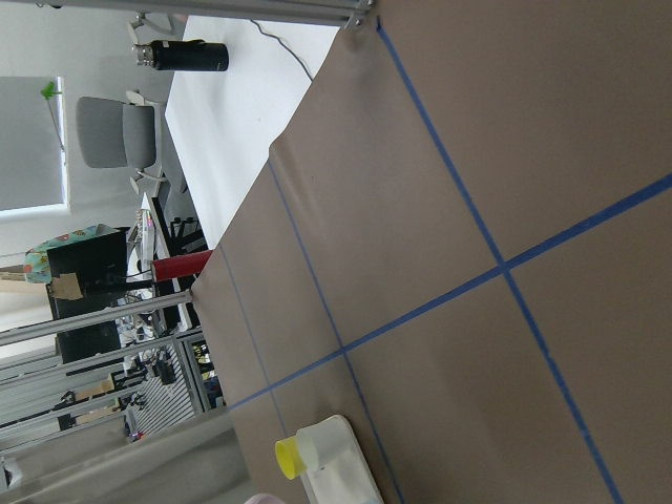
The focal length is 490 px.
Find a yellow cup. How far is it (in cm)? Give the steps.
Position in the image: (288, 457)
Edges: (283, 440), (295, 475)
Apparent size = √((295 − 283)² + (475 − 440)²) = 37 px
True size ≈ 6.7 cm
Distance from the camera = focal length × true size ÷ apparent size = 490 × 6.7 ÷ 37 = 88.7 cm
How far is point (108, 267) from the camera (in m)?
2.242
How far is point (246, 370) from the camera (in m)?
1.390
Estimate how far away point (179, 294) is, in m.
1.544
